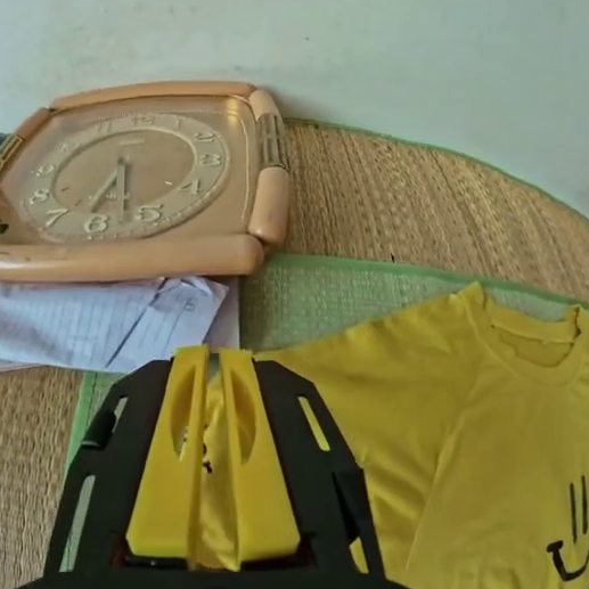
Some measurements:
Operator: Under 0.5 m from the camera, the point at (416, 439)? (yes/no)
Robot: yes
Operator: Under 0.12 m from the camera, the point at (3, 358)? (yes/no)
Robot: no
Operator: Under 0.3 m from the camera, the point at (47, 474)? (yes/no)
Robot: yes
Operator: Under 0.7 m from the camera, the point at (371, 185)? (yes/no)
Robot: yes
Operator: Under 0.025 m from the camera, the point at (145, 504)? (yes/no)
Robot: no
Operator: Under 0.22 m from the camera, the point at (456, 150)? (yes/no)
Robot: no
